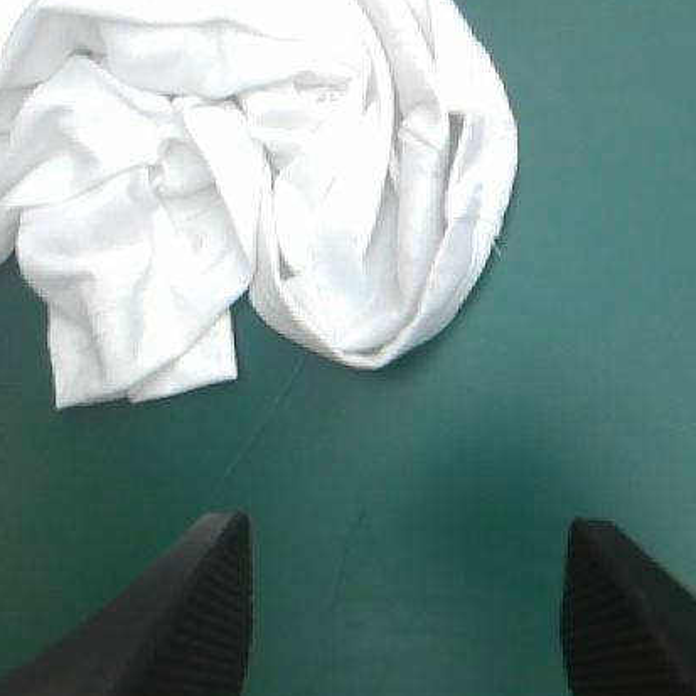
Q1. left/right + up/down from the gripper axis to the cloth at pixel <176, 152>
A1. left: 75 millimetres / up: 39 millimetres

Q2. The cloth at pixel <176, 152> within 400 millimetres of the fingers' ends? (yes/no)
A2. yes

